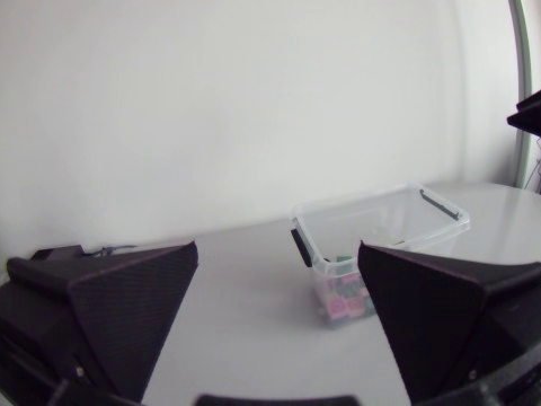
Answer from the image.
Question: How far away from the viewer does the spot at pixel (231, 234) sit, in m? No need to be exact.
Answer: I'd say 0.76 m.

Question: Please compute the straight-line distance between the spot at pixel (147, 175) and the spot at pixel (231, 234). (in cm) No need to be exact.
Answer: Somewhere around 30 cm.

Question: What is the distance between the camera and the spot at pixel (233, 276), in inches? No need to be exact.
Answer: It's roughly 23 in from the lens.

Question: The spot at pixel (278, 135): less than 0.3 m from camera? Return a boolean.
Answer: False

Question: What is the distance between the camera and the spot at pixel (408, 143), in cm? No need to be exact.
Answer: Close to 78 cm.

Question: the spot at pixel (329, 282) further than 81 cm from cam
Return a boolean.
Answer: False

